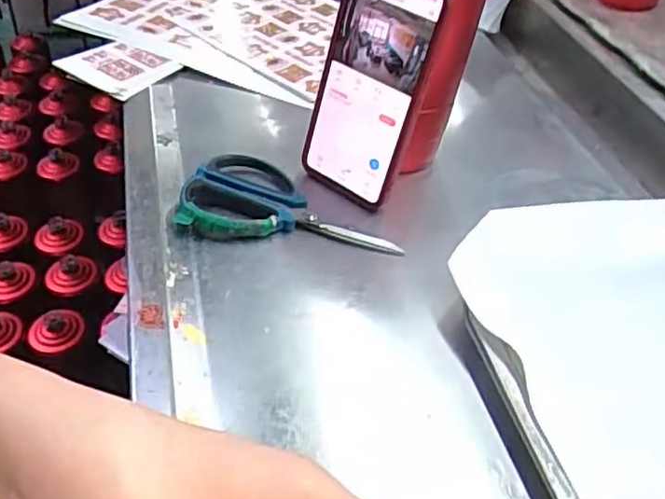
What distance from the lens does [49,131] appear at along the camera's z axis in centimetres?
128.3

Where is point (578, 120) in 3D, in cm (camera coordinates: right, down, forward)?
(26.8, -14.0, 72.7)

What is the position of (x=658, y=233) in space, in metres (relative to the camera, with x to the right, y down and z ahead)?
(0.232, -0.011, 0.479)

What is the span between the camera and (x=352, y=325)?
0.429 meters

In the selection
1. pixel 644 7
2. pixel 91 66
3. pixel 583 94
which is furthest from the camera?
pixel 644 7

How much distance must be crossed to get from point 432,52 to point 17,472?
0.368 metres

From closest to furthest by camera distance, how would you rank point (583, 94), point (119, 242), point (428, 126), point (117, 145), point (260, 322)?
point (260, 322) < point (428, 126) < point (583, 94) < point (119, 242) < point (117, 145)

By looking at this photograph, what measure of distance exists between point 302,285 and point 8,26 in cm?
174.8

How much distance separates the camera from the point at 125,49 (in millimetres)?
642

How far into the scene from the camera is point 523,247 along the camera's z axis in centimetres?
46.9

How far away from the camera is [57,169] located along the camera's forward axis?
1195mm

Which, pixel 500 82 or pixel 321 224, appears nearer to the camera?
pixel 321 224

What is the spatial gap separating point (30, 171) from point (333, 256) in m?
0.926

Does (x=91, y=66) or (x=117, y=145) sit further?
(x=117, y=145)

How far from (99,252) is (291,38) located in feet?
1.769

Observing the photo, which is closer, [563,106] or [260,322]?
[260,322]

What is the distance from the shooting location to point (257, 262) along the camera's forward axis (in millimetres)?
460

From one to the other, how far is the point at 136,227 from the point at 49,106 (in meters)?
0.994

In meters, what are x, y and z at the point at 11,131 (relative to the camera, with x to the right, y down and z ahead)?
(-0.619, -0.226, 1.247)

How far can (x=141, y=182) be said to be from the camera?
0.495 m

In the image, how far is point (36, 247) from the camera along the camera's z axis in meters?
1.058

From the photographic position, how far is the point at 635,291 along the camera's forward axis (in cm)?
46.6

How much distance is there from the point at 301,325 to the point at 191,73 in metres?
0.331
